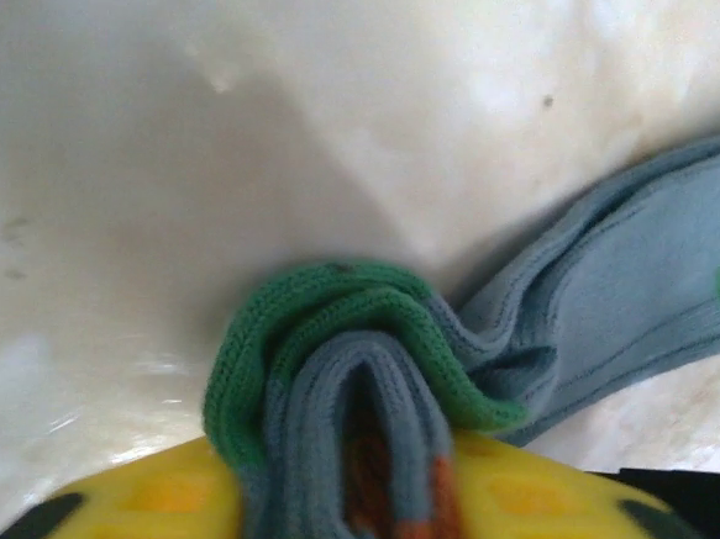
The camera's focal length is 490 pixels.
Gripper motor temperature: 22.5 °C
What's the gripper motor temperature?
The gripper motor temperature is 22.5 °C.
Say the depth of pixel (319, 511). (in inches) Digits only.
2.4
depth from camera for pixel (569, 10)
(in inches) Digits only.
2.9
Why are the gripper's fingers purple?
The gripper's fingers are actually yellow, not purple.
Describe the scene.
A folded knitted item, probably a sock or socks, in grey-blue with green and orange parts sits between two yellow gripper fingers. Part of it stretches off to the right over a shiny, cream-colored surface with a mottled look and a few dark specks.
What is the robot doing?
The gripper seems to be picking up or handling a piece of folded knitted fabric that looks like a sock.
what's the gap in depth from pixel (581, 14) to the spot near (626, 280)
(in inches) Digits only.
1.5
